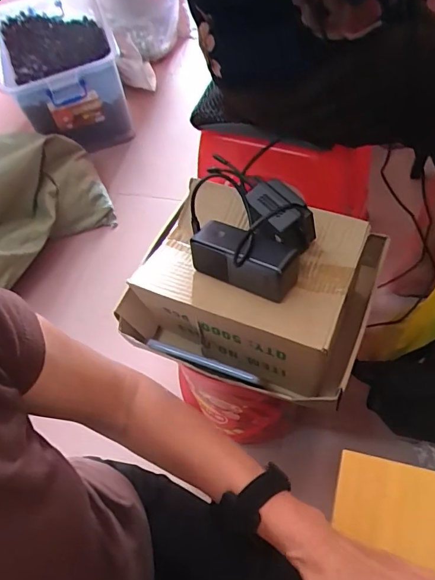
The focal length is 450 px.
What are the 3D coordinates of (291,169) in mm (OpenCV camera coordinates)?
(125, -202, 769)

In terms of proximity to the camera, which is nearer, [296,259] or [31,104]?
[296,259]

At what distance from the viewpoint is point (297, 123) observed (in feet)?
2.253

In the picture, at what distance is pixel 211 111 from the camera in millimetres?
726

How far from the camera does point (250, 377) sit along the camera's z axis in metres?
0.569

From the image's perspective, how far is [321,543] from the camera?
1.040ft

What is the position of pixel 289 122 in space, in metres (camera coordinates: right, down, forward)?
(0.110, -0.249, 0.689)

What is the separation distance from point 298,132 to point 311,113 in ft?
0.110

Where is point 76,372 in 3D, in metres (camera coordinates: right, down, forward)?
(-0.102, 0.061, 0.332)

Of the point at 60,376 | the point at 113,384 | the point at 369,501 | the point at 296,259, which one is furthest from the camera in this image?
the point at 296,259

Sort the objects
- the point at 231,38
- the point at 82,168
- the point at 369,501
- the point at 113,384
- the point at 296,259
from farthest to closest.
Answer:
1. the point at 82,168
2. the point at 231,38
3. the point at 296,259
4. the point at 369,501
5. the point at 113,384

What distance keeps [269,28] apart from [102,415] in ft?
1.568

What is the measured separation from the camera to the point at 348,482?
423mm

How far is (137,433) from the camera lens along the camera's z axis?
37.7cm

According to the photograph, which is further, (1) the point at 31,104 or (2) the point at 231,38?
(1) the point at 31,104

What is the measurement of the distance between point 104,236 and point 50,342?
0.944m

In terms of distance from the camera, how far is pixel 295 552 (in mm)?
311

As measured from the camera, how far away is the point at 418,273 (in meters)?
1.013

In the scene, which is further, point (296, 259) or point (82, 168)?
point (82, 168)

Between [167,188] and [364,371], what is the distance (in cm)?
100.6

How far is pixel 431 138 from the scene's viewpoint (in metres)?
0.714

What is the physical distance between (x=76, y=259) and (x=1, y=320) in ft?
3.152

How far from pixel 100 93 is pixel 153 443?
108.5 centimetres
